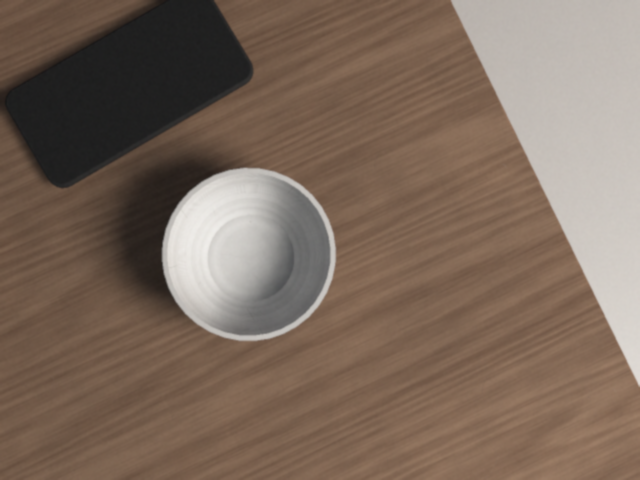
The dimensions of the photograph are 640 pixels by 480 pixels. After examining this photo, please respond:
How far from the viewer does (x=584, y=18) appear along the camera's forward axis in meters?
1.720

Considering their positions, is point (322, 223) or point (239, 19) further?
point (239, 19)

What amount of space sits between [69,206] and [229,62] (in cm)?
13.7

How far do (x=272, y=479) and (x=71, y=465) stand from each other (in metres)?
0.125

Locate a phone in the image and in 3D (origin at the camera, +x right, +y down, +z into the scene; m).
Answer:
[128, 88], at (-0.121, -0.096, 0.727)

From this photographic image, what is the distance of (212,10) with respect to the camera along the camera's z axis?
0.733 m

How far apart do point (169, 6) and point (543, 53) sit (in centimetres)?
107.9

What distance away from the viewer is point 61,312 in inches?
28.41

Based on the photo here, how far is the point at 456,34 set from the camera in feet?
2.443

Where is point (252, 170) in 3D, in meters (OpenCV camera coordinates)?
(-0.041, -0.042, 0.692)

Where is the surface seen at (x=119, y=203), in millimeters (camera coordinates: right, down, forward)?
(-127, -23, 729)

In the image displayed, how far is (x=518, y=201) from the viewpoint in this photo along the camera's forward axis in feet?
2.417

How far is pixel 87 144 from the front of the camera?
2.371ft

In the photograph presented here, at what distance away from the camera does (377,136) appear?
0.737 m

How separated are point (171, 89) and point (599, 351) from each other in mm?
319

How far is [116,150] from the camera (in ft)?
2.372

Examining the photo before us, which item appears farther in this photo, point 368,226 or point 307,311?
point 368,226
